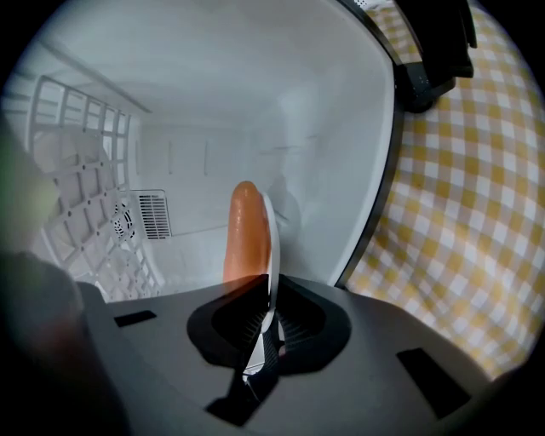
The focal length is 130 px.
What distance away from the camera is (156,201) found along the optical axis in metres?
0.168

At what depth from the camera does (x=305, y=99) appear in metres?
0.074

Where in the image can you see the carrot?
(244, 234)

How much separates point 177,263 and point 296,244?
10.31 inches

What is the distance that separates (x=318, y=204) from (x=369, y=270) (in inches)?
2.74

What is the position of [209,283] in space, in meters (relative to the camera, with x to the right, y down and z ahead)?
(-0.150, 0.162, 0.260)

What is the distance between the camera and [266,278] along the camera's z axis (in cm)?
9.7

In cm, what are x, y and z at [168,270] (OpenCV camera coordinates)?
(-22.5, 12.0, 21.7)

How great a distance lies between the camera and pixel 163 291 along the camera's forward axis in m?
0.204

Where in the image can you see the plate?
(272, 247)

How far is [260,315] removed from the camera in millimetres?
89

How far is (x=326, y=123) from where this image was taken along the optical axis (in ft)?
0.217

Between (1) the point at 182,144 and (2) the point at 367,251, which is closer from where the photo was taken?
(2) the point at 367,251

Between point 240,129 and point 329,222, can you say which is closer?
point 329,222

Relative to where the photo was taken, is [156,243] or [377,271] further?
[156,243]

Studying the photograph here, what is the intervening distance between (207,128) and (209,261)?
0.251m

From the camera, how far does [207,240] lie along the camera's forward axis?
231 millimetres

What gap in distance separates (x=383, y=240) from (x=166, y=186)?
27.4 centimetres

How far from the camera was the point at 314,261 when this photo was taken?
0.084m
